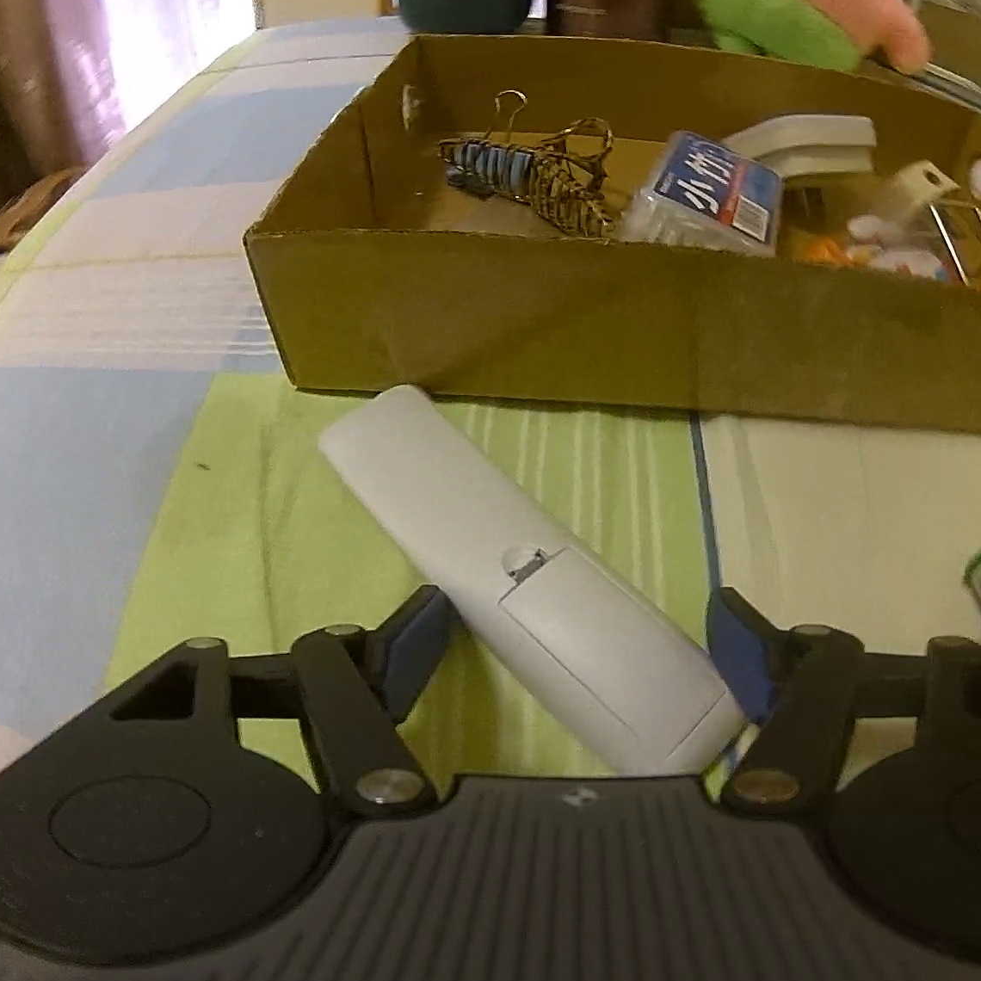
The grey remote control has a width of 3.8 cm.
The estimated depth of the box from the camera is 18.4 cm.
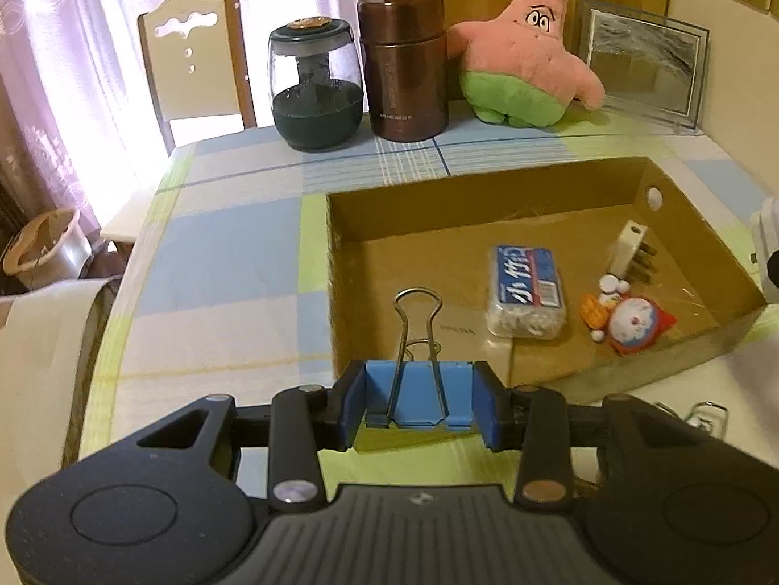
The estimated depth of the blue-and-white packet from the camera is 31.3 cm.
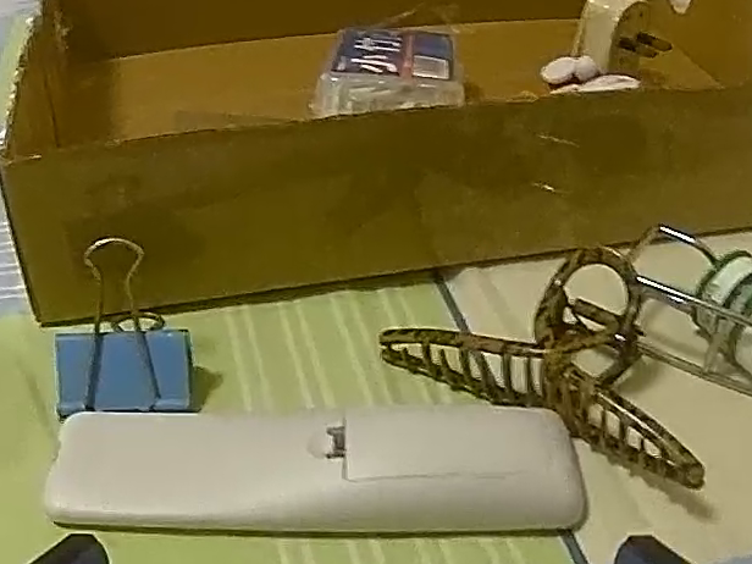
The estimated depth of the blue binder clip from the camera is 26.6 cm.
